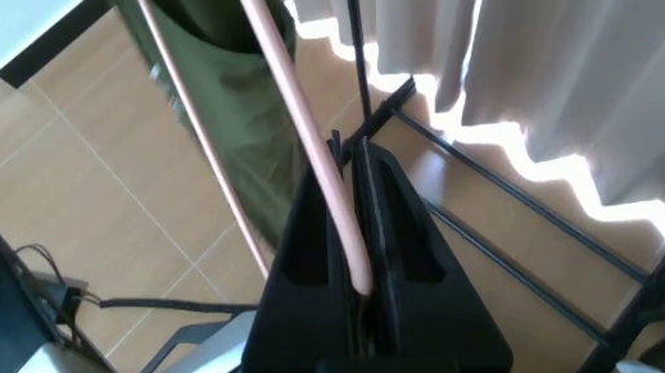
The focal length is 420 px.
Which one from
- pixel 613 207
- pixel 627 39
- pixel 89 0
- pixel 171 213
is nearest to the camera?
pixel 627 39

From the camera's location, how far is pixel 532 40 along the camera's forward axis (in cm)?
73.6

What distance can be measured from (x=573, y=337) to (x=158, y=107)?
1.31 metres

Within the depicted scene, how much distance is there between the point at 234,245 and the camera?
1.14 m

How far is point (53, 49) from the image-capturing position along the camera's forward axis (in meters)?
1.55

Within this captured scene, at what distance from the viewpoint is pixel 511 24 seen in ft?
2.43

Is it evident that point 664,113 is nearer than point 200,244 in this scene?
Yes

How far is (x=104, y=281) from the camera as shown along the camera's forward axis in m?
1.18

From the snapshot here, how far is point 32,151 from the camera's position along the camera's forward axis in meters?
1.41

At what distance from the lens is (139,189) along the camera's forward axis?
1265 mm

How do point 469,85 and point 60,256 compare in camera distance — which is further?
point 60,256

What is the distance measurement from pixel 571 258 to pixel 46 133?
1647mm

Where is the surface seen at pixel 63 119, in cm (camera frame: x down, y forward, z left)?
(-23.5, 143.2, 94.9)

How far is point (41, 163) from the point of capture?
138.7 centimetres

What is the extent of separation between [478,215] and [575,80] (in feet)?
1.25

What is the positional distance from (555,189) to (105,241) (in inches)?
48.46

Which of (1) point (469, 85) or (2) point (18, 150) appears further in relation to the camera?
(2) point (18, 150)

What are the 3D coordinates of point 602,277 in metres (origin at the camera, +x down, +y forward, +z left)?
(0.196, 0.915, -0.580)

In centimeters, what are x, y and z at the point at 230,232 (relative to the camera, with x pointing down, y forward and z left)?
(12.8, 115.1, 28.0)

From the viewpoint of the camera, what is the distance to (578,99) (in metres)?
0.79

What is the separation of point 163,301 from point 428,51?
0.94 meters

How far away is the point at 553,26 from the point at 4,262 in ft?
2.72

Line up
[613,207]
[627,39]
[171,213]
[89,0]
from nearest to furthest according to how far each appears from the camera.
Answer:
[627,39]
[613,207]
[171,213]
[89,0]
